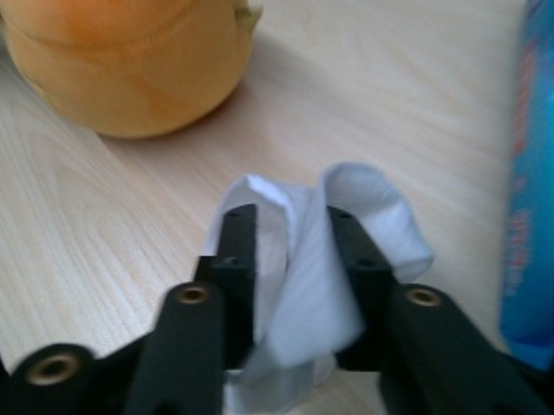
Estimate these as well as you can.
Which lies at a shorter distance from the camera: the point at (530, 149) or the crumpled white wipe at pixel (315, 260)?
The crumpled white wipe at pixel (315, 260) is closer.
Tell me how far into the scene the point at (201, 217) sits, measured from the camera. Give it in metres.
Somewhere near 0.181 m.
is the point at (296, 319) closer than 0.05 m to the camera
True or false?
False
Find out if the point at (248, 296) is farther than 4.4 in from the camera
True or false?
False
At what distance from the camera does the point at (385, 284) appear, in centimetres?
The point at (385, 284) sits about 7.5 cm away.
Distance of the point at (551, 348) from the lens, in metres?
The depth is 0.112 m.
